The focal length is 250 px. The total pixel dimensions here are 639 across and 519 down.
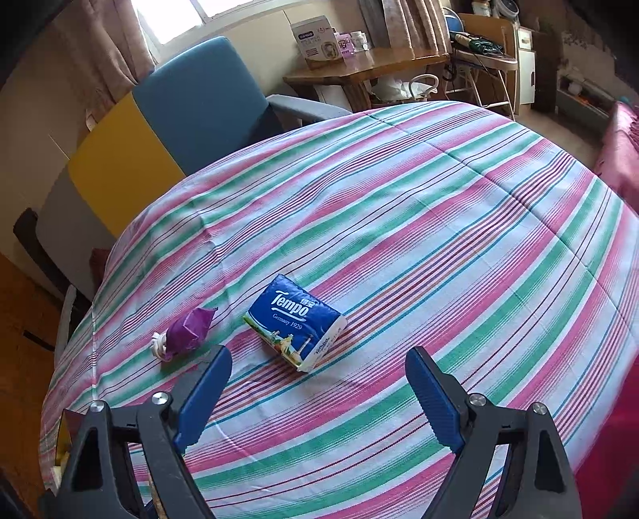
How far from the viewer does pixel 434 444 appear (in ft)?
0.410

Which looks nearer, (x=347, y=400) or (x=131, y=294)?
(x=347, y=400)

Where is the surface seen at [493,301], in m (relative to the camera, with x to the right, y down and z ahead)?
(0.142, 0.018, 0.161)

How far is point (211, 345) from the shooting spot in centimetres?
23.2

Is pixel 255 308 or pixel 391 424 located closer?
pixel 391 424

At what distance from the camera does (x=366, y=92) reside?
60.0 cm

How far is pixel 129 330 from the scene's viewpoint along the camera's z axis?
0.963 feet

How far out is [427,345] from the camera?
16.7 centimetres

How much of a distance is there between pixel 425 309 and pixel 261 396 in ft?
0.506

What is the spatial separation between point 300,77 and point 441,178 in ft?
2.663

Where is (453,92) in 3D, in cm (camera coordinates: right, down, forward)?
(90.0, -124.2, 108.0)

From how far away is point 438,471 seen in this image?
0.112 metres

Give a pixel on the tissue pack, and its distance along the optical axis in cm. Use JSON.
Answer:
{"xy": [294, 321], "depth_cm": 18.5}

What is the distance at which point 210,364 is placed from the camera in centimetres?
9.3

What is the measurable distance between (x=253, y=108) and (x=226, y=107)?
0.308ft

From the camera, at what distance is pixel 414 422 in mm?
140

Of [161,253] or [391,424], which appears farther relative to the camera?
[161,253]

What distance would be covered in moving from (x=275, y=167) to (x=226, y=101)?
547mm
